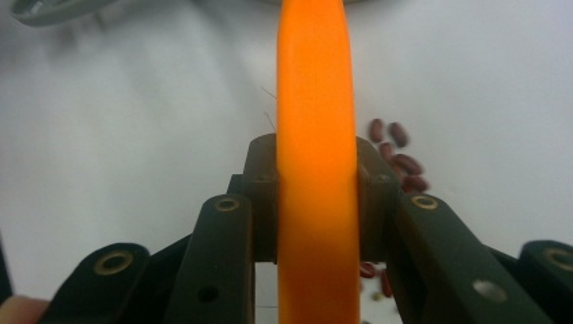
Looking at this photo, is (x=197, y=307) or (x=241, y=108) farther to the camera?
(x=241, y=108)

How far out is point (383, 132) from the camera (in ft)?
0.576

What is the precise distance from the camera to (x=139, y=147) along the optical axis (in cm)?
18.2

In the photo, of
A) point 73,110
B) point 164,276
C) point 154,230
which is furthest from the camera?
point 73,110

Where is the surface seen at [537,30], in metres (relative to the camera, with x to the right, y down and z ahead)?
(0.162, -0.085, 0.187)

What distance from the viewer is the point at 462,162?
169 mm

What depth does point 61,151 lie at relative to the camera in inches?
7.28

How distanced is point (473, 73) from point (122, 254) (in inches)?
8.21

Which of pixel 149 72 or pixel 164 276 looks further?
pixel 149 72

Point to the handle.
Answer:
(316,161)

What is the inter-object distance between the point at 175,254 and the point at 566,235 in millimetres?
197

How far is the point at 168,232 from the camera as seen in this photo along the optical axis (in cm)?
16.8

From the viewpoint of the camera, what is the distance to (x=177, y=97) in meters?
0.190

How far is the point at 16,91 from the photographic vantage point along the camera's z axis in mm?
198

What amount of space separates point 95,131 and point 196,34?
0.305 ft

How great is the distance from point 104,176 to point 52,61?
0.097 m

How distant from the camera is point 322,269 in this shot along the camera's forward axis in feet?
0.243

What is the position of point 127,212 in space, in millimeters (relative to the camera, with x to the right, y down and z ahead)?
(-93, 29, 172)
